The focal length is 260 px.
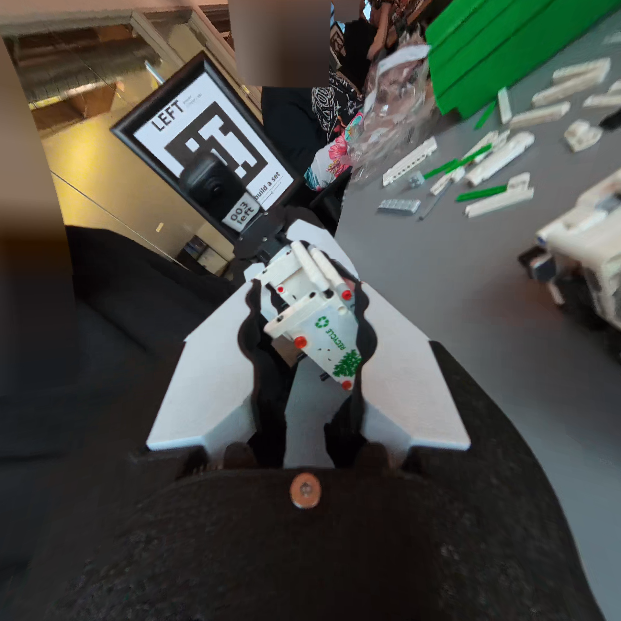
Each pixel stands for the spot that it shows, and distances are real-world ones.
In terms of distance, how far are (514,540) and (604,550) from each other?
3.98 inches

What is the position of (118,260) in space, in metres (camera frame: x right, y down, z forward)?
(-0.251, -0.066, 0.344)

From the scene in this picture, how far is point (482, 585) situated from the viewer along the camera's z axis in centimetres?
3.9

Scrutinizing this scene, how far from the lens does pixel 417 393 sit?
73mm

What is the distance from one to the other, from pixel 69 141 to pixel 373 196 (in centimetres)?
217.2

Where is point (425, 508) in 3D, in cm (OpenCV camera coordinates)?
(2.1, 3.6, 4.7)

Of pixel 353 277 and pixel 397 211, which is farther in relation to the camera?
pixel 397 211

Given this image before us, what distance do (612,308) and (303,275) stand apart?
16.6cm

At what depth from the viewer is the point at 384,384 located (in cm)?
7.6

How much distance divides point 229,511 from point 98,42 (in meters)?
4.320

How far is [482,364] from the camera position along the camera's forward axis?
0.165m

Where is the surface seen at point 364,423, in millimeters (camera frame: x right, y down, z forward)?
(15, 31, 72)

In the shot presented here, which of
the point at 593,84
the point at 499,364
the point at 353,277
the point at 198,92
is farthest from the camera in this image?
the point at 198,92

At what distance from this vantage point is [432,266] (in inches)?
9.79

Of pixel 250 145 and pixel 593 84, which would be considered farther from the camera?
pixel 250 145

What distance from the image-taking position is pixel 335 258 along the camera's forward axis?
21.1 cm

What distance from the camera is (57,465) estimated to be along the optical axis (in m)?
0.208

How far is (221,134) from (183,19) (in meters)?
3.783

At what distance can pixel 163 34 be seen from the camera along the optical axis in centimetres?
265.7

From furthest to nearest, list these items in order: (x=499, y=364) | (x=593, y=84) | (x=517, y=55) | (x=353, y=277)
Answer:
(x=517, y=55) → (x=593, y=84) → (x=353, y=277) → (x=499, y=364)

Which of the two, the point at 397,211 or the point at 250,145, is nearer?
the point at 397,211

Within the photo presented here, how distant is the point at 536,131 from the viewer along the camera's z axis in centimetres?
25.5

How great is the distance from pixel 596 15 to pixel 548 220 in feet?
0.989
